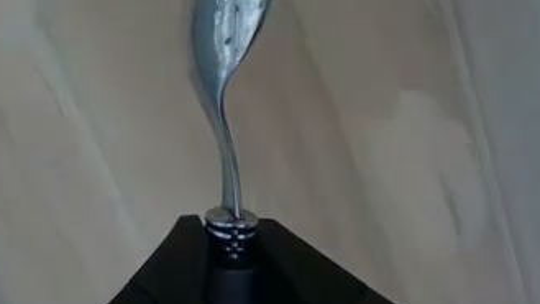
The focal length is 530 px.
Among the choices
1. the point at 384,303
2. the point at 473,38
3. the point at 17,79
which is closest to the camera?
the point at 384,303

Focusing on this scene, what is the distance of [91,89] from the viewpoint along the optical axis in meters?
0.16

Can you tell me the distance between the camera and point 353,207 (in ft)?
0.54

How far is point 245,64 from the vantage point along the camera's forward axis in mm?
154

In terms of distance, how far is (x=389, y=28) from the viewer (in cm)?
14.5

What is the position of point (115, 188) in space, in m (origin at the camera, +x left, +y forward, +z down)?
(0.053, 0.177, 0.012)

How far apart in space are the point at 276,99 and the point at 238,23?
0.220 ft

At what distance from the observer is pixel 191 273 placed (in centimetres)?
7.7

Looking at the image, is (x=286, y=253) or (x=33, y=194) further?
(x=33, y=194)

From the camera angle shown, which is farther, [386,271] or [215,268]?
[386,271]

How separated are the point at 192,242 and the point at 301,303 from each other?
24 millimetres

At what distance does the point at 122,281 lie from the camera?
0.19m

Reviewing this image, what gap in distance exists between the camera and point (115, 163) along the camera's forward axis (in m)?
0.17

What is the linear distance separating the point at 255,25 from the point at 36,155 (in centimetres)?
11.9

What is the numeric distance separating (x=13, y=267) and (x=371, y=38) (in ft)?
0.52

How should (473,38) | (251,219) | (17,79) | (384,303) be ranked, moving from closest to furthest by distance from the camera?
(384,303) < (251,219) < (473,38) < (17,79)

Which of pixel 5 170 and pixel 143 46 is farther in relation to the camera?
pixel 5 170

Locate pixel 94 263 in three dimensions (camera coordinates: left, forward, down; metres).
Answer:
(0.065, 0.190, 0.041)

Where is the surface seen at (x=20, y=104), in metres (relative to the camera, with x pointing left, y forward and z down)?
(0.085, 0.171, -0.016)

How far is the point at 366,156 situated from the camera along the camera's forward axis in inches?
6.25

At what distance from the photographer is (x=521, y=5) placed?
139mm

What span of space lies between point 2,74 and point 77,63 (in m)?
0.03

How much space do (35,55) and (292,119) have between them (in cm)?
8.5
